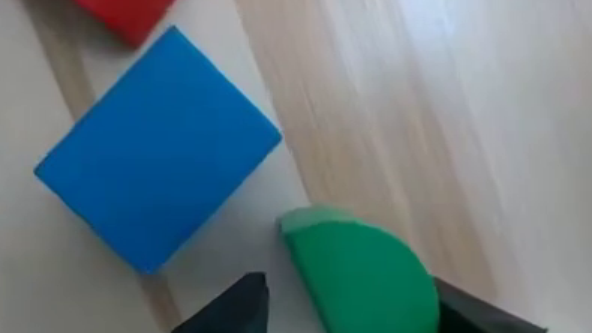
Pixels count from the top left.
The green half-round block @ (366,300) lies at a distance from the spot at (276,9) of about 68 millimetres.
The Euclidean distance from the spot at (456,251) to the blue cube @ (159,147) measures 73 millimetres.
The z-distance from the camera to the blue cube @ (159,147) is 91 millimetres.
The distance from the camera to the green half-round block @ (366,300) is 84 millimetres.
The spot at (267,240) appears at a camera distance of 113 millimetres.
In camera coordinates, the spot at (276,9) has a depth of 113 millimetres.
